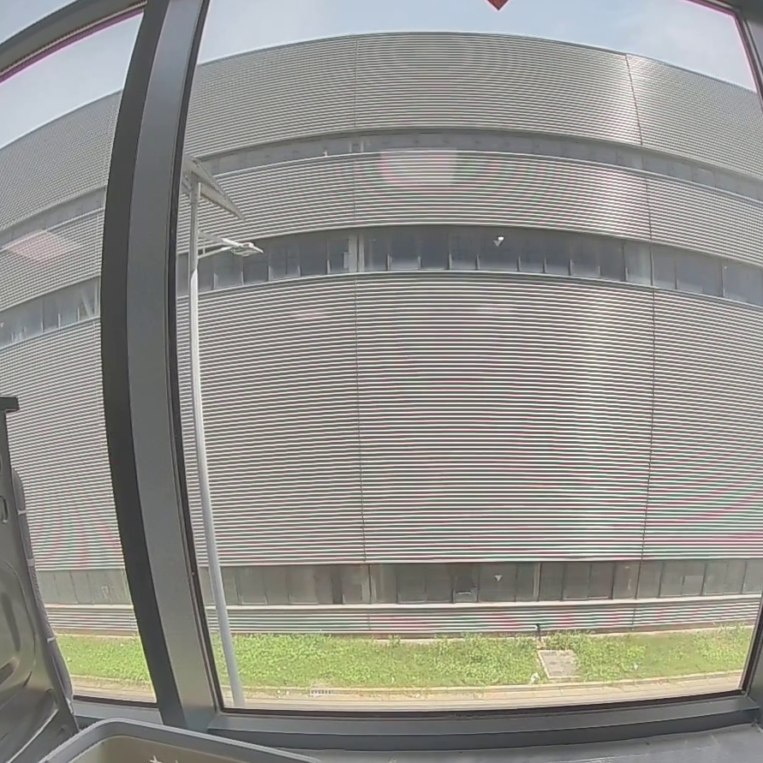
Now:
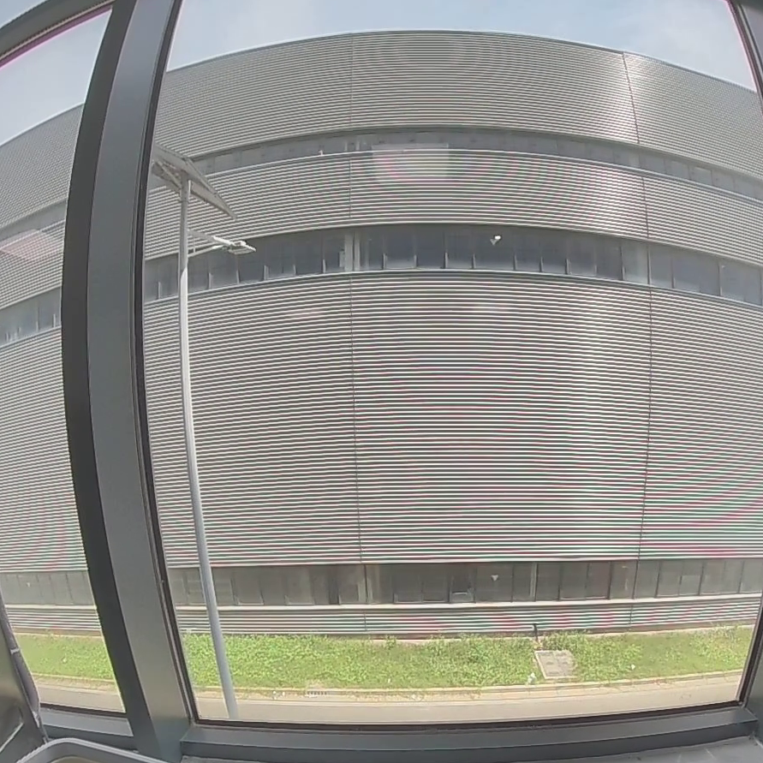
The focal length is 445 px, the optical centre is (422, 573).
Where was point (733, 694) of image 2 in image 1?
[735, 685]
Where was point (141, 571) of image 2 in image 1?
[174, 565]
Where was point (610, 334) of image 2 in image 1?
[611, 338]
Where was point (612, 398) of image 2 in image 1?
[622, 403]
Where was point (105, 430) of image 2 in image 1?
[143, 428]
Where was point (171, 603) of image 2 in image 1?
[200, 596]
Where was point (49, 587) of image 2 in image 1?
[77, 580]
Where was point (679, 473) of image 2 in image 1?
[684, 473]
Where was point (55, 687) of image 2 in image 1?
[79, 678]
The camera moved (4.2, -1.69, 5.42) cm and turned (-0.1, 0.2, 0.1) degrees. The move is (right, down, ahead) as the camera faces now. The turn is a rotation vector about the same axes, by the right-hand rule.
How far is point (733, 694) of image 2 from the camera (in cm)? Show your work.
In image 1: (735, 685)
Lens distortion: too large to triangulate
Estimated depth ~ 102.8 cm
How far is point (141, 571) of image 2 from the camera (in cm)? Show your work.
In image 1: (174, 565)
Lens distortion: too large to triangulate
Estimated depth ~ 82.7 cm
